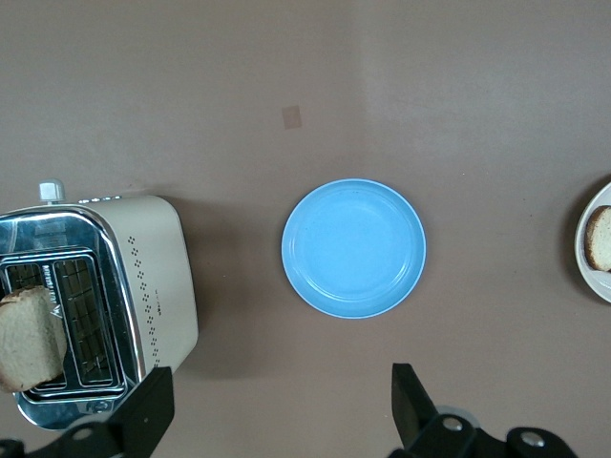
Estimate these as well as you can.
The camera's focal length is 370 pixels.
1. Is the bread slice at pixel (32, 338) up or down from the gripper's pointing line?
For pointing at the bread slice at pixel (32, 338), the required vertical shift in the end effector's frame is down.
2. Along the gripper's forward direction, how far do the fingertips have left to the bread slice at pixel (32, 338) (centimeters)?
The approach-axis offset between the TCP and the bread slice at pixel (32, 338) is 20.9 cm.
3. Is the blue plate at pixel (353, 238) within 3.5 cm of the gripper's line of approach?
No
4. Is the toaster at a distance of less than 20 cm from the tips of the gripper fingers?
No
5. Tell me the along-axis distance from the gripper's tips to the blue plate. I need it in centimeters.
Along the tool axis, the blue plate sits beyond the tool tip by 36.5 cm.
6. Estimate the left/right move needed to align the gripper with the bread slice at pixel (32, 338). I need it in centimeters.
The side-to-side move that centers the gripper on the bread slice at pixel (32, 338) is 27.5 cm to the left.
